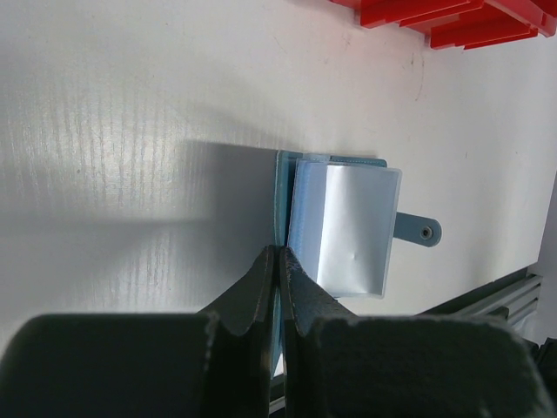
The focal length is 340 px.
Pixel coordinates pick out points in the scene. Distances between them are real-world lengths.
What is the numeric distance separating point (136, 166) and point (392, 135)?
19.3 cm

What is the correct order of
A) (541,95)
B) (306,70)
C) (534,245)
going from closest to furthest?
(306,70), (541,95), (534,245)

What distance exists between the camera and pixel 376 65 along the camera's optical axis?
0.778ft

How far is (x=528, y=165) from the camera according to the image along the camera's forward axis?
47.4cm

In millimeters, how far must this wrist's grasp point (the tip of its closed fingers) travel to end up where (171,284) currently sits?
58

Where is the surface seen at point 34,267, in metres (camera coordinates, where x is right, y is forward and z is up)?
(-0.095, 0.137, -0.021)

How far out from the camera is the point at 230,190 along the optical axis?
18.5 centimetres

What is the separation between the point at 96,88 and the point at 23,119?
0.029 m

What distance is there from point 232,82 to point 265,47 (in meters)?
0.028

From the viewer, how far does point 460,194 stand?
35.6 centimetres

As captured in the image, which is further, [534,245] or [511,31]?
[534,245]

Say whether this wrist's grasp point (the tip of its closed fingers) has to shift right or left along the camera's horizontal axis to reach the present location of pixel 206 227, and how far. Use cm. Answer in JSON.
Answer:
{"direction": "left", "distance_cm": 3.3}

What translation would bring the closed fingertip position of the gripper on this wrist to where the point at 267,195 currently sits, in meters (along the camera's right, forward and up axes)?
(-0.001, 0.052, 0.028)

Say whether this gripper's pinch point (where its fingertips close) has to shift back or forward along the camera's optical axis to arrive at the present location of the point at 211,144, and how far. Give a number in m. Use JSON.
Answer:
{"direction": "forward", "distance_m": 0.024}

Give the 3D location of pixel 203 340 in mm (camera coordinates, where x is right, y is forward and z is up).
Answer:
(-7, 33, -12)

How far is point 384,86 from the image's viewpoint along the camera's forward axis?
0.810ft

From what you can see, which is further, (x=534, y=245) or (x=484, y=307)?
(x=534, y=245)

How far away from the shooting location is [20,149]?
127 mm

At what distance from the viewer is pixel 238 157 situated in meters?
0.184

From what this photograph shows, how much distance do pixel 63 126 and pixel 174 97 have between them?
0.155 ft

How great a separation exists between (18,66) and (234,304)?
0.116 m

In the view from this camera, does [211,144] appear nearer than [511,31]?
Yes

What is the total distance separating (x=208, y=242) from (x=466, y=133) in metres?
0.293

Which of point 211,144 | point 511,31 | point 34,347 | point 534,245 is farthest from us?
point 534,245

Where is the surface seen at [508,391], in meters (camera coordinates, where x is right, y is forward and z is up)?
(0.021, 0.029, -0.015)

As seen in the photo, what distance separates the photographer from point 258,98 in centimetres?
18.4

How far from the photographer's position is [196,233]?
17.8cm
